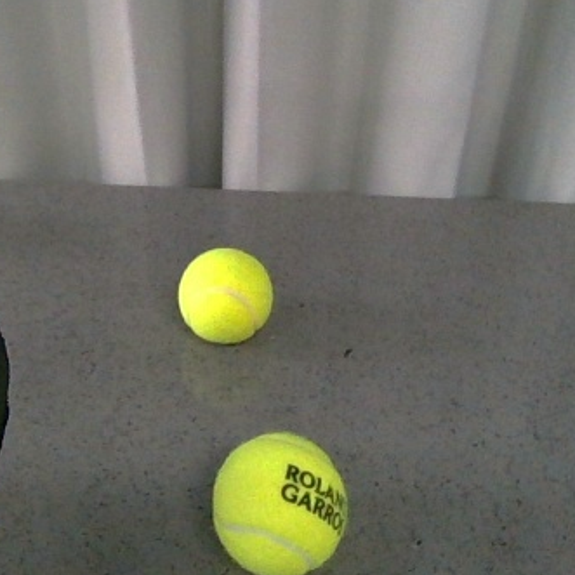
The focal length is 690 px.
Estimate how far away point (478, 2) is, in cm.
58.6
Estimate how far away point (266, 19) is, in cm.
60.0
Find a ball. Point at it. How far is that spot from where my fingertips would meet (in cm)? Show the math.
Where the fingertips would meet: pixel (282, 349), depth ≈ 10.0 cm
Ball: pixel (280, 497), depth ≈ 32.1 cm
Forward = object depth − fingertip depth = 32.1 − 10.0 = 22.1 cm
Right of the fingertips ≈ 1.6 cm
Down from the fingertips ≈ 11.9 cm
Straight-line distance = √(forward² + right² + down²) = √(22.1² + 1.6² + 11.9²) = 25.2 cm
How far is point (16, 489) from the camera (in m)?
0.39
